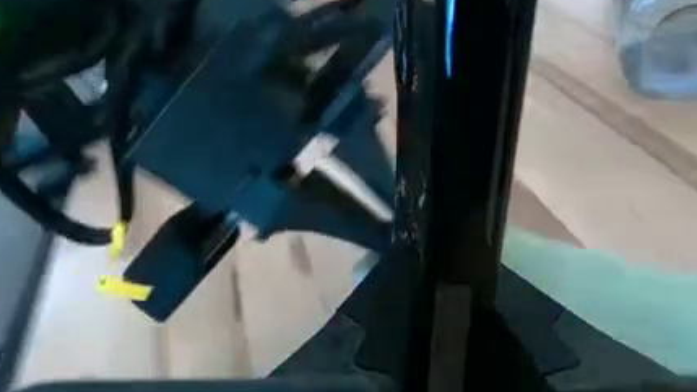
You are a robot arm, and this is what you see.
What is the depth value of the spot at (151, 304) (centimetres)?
It's about 23.7 centimetres away.

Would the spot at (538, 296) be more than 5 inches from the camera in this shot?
No.

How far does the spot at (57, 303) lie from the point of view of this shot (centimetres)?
That's 38.3 centimetres.

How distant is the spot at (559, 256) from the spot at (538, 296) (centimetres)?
They're about 19.2 centimetres apart.

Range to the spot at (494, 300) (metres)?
About 0.074 metres.

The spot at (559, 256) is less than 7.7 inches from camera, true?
No.

